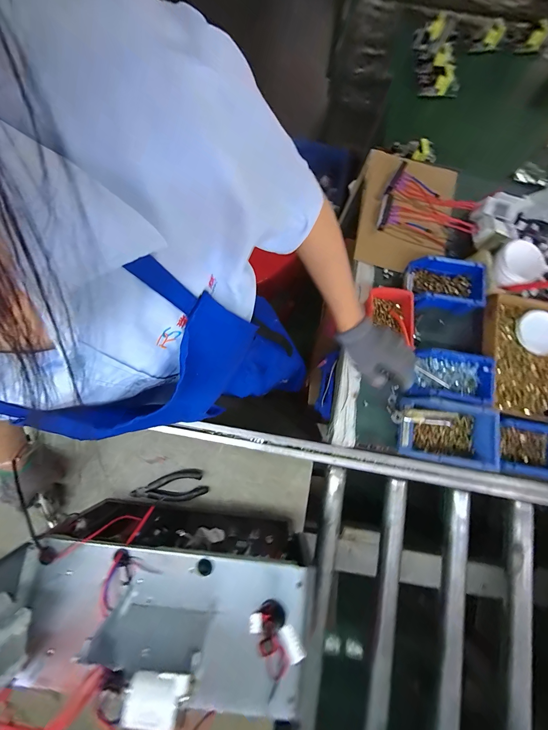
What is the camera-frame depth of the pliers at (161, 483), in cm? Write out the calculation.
Edges: (129, 495), (203, 474)
Actual size parallel to the image plane ≈ 17.1 cm
Size in pixels = √((203 − 129)² + (495 − 474)²) = 77 px
Focal length ≈ 270 px
Depth = focal length × actual size / size in pixels = 270 × 17.1 / 77 = 60.0 cm
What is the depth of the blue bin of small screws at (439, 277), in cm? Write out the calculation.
Edges: (404, 281), (485, 288)
Actual size parallel to the image plane ≈ 19.2 cm
Size in pixels = √((485 − 404)² + (288 − 281)²) = 81 px
Depth = focal length × actual size / size in pixels = 270 × 19.2 / 81 = 64.0 cm
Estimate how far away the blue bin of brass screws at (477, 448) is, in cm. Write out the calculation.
Edges: (398, 424), (500, 442)
Actual size parallel to the image plane ≈ 21.9 cm
Size in pixels = √((500 − 398)² + (442 − 424)²) = 104 px
Depth = focal length × actual size / size in pixels = 270 × 21.9 / 104 = 56.9 cm
